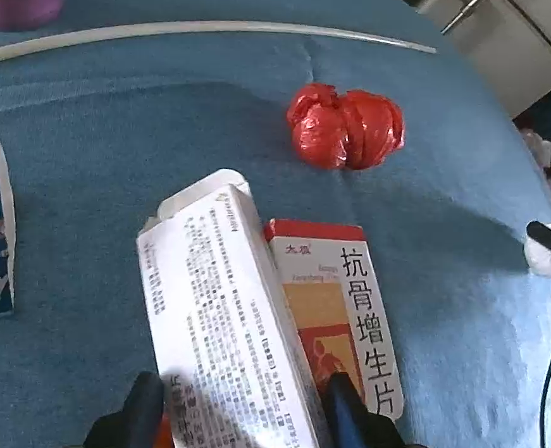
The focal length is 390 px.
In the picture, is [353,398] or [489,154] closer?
[353,398]

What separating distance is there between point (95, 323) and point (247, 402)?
72mm

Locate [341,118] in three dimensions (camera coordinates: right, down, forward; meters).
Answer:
(0.036, -0.058, 0.205)

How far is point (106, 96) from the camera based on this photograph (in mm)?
186

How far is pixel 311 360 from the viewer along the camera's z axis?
0.122 metres

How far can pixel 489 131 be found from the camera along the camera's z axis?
0.420 m

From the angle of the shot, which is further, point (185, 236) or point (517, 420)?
point (517, 420)

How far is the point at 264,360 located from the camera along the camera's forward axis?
4.18 inches

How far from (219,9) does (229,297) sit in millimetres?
247

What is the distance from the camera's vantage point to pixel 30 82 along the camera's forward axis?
16.8 centimetres

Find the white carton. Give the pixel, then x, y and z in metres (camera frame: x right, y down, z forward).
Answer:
[228, 329], at (-0.014, 0.032, 0.114)

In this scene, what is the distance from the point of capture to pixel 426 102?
0.354m

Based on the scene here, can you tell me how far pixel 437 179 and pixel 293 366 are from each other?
0.797 feet

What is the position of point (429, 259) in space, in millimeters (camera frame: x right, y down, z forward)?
(103, 21, 246)

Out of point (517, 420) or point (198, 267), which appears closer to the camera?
point (198, 267)

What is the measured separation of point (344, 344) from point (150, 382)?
68 mm

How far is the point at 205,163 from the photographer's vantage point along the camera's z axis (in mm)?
195

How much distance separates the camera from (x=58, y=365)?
12.2 cm
